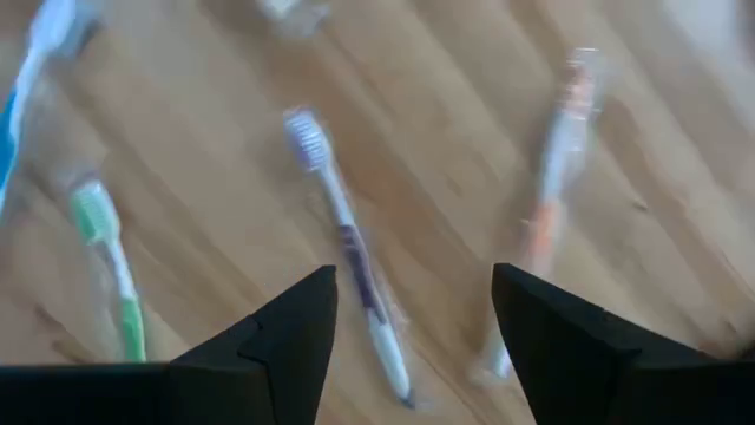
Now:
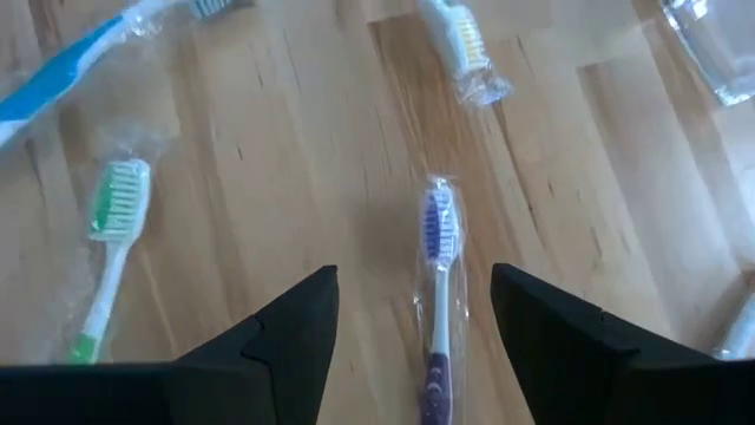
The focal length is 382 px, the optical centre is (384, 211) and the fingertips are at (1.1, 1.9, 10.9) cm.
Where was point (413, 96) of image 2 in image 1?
[253, 45]
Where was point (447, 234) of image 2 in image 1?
[314, 146]
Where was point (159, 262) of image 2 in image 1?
[145, 239]
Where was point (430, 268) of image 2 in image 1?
[313, 173]
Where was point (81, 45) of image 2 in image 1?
[4, 124]
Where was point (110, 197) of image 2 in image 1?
[87, 215]
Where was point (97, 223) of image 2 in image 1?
[88, 234]
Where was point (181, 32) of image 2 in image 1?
[64, 76]
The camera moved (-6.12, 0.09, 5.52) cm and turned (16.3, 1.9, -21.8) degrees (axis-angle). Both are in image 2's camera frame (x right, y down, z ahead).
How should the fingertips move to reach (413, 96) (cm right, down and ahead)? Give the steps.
Same point in image 1: (253, 45)
Lens distortion: small
Corrected for the turn = (253, 45) rotated by (-16.3, -1.9, 21.8) degrees = (298, 125)
Parallax in x = 298 - 413 = -115 px
Pixels from centre = 298 - 384 = -86 px
Depth = (focal length * move right - pixels from centre * move ahead) / parallax = (382 * (-6.12) - (-86) * 5.52) / (-115) = (-2337.84 - (-474.72)) / (-115) = -1863.12 / (-115) = 16.2 cm
Right of the camera = (x - centre x) * depth / focal length = (413 - 384) * 16.2 / 382 = 1.2 cm
Down from the camera = (y - centre y) * depth / focal length = (96 - 211) * 16.2 / 382 = -4.9 cm
From the fingertips = (right, down, depth) - fingertips = (1.2, -4.9, 16.2) - (1.1, 1.9, 10.9) = (0.1, -6.8, 5.3) cm
Would the fingertips close on that exact spot? no
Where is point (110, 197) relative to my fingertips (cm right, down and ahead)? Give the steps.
Same point in image 1: (87, 215)
Lens distortion: small
Corrected for the turn = (87, 215) rotated by (-16.3, -1.9, 21.8) degrees = (66, 207)
Parallax in x = 66 - 110 = -44 px
Pixels from centre = 66 - 384 = -318 px
Depth = (focal length * move right - pixels from centre * move ahead) / parallax = (382 * (-6.12) - (-318) * 5.52) / (-44) = (-2337.84 - (-1755.36)) / (-44) = -582.48 / (-44) = 13.2 cm
Right of the camera = (x - centre x) * depth / focal length = (110 - 384) * 13.2 / 382 = -9.5 cm
Down from the camera = (y - centre y) * depth / focal length = (197 - 211) * 13.2 / 382 = -0.5 cm
From the fingertips = (right, down, depth) - fingertips = (-9.5, -0.5, 13.2) - (1.1, 1.9, 10.9) = (-10.6, -2.4, 2.3) cm
Would the fingertips close on that exact spot? no
